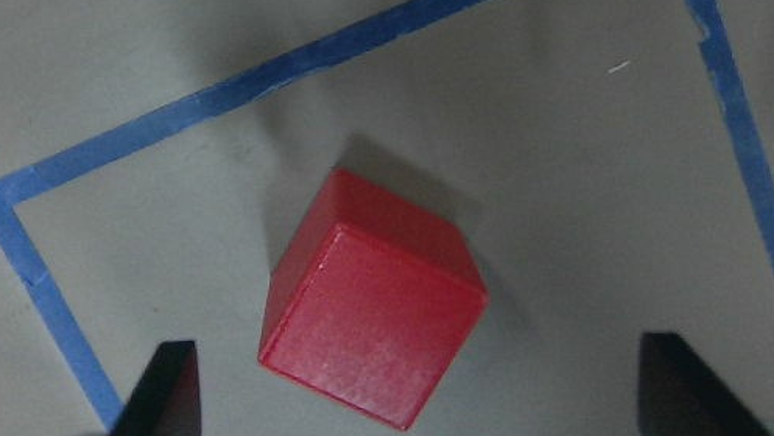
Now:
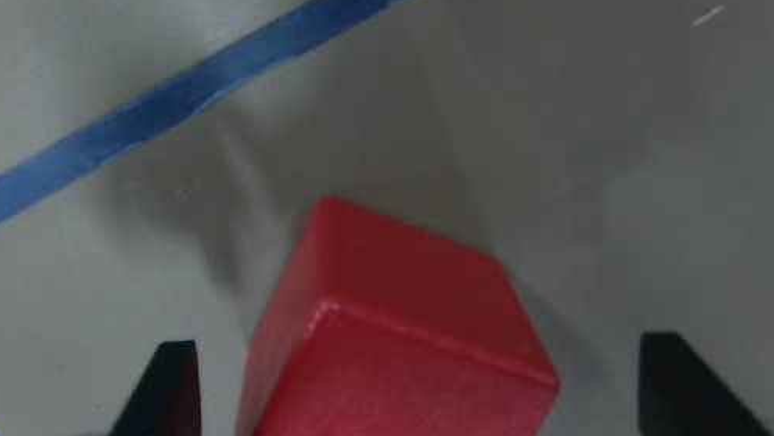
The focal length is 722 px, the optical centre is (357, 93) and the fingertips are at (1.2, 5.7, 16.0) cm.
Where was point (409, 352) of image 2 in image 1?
[391, 265]
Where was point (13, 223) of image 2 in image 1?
[115, 165]
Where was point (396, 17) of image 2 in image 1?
[400, 46]
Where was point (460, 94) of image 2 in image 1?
[440, 104]
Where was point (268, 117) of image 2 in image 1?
[305, 106]
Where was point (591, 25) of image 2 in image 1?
[536, 65]
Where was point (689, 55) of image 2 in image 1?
[604, 93]
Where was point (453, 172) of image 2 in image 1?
[430, 159]
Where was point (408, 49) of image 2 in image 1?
[408, 69]
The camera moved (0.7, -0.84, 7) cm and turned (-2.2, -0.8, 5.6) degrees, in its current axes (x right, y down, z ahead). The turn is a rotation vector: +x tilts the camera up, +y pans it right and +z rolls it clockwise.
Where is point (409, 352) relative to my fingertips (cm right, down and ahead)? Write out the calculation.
Match in image 1: (391, 265)
Lens distortion: small
Without the rotation = (391, 265) rotated by (2.2, 0.8, -5.6) degrees = (416, 232)
Parallax in y = 232 - 352 = -120 px
Pixels from centre = 232 - 93 = 139 px
Depth = (focal length * move down - pixels from centre * move ahead) / parallax = (722 * (-0.84) - 139 * 7) / (-120) = (-606.48 - 973) / (-120) = -1579.48 / (-120) = 13.2 cm
Right of the camera = (x - centre x) * depth / focal length = (409 - 357) * 13.2 / 722 = 1.0 cm
Down from the camera = (y - centre y) * depth / focal length = (352 - 93) * 13.2 / 722 = 4.7 cm
Offset = (right, down, depth) - fingertips = (1.0, 4.7, 13.2) - (1.2, 5.7, 16.0) = (-0.2, -1.0, -2.8) cm
If I closed now, would that point be between the fingertips? maybe
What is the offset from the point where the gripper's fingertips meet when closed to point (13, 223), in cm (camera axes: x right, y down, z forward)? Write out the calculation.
Match in image 1: (115, 165)
Lens distortion: small
Without the rotation = (115, 165) rotated by (2.2, 0.8, -5.6) degrees = (134, 159)
Parallax in x = 134 - 13 = 121 px
Pixels from centre = 134 - 357 = -223 px
Depth = (focal length * move right - pixels from centre * move ahead) / parallax = (722 * 0.7 - (-223) * 7) / 121 = (505.4 - (-1561)) / 121 = 2066.4 / 121 = 17.1 cm
Right of the camera = (x - centre x) * depth / focal length = (13 - 357) * 17.1 / 722 = -8.1 cm
Down from the camera = (y - centre y) * depth / focal length = (223 - 93) * 17.1 / 722 = 3.1 cm
Offset = (right, down, depth) - fingertips = (-8.1, 3.1, 17.1) - (1.2, 5.7, 16.0) = (-9.3, -2.6, 1.1) cm
If I closed now, would that point be between the fingertips? no
